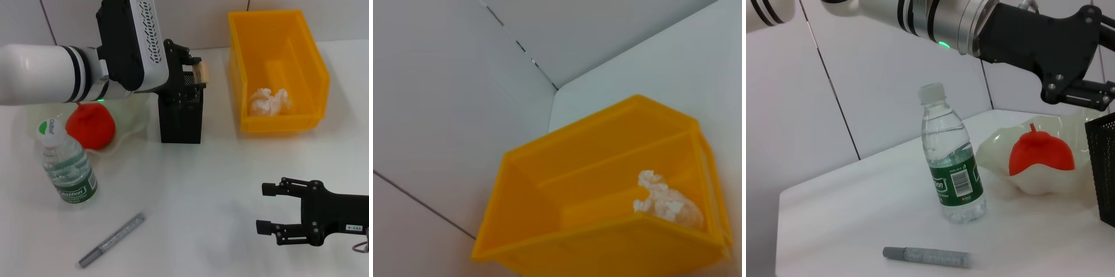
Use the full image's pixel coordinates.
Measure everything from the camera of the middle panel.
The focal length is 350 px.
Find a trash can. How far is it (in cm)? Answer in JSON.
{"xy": [563, 242], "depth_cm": 29.1}
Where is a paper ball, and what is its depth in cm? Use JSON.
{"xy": [667, 199], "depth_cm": 31.3}
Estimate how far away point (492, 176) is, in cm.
47.4
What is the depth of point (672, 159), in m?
0.367
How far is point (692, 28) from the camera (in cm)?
55.5
